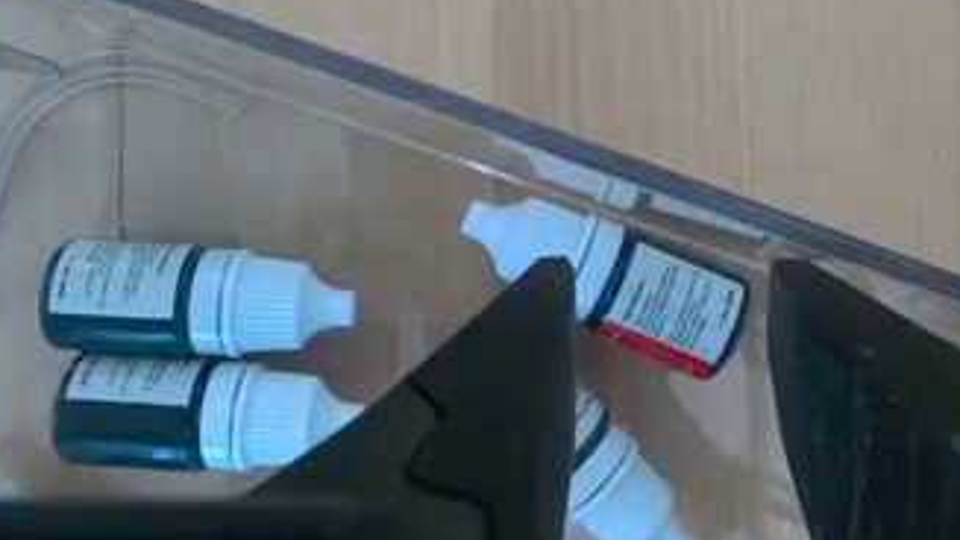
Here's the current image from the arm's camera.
Compared with the spot now at the image centre, does the white cap at [271, 409] slip out of the picture later or earlier when the camera turns right?
=> earlier
For the small white bottle at [148, 412] to come late in a sideways sweep across the picture, which side should the sweep start on, right or left?
=> right
